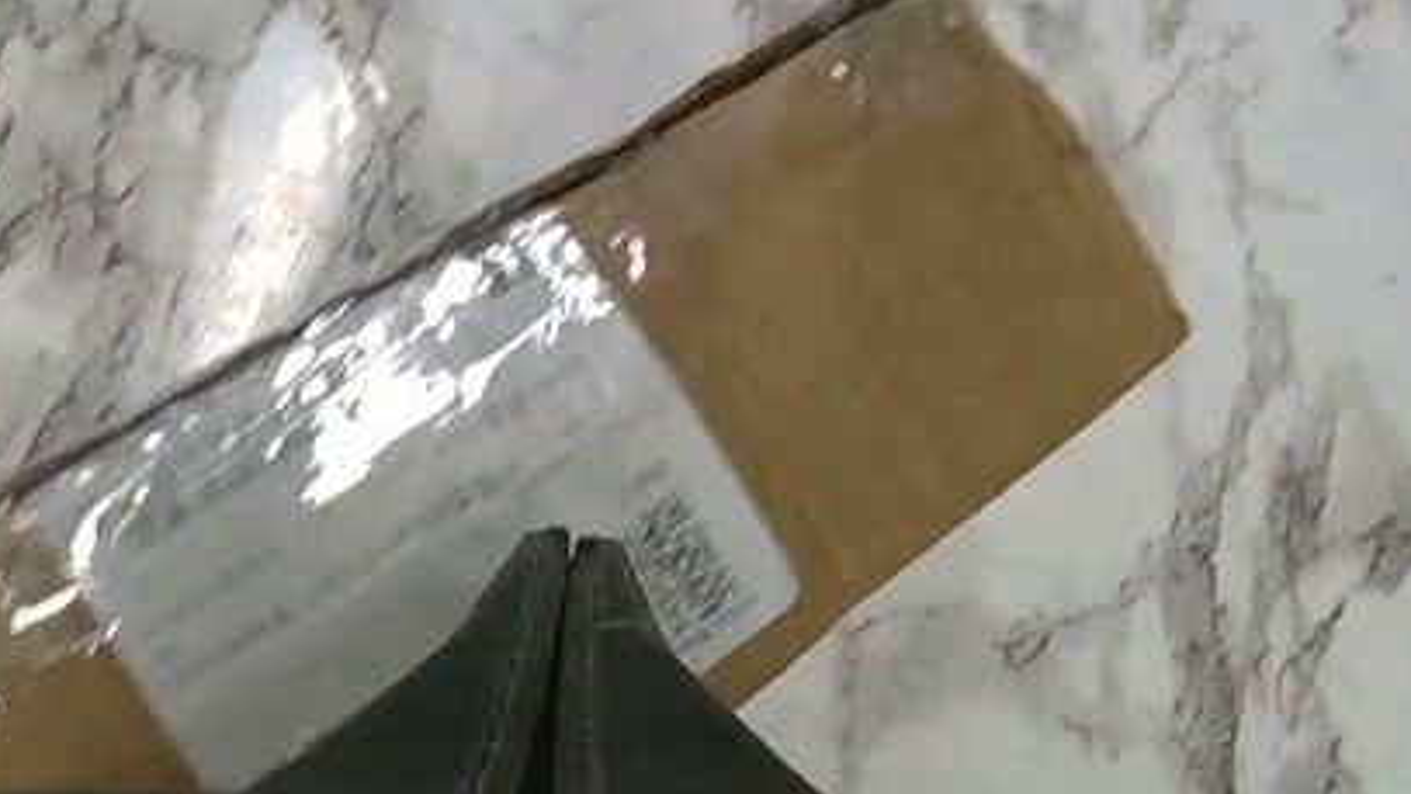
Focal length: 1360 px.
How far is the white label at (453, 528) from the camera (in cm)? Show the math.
Actual span ≈ 7.1 cm
Edge pixels: (151, 703), (683, 397)
Span in the image = sqrt((683 - 151)^2 + (703 - 397)^2) = 614 px
Depth = focal length * actual span / span in the image = 1360 * 7.1 / 614 = 15.7 cm
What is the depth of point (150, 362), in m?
0.237
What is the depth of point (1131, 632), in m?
0.280
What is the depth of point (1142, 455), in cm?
29.2
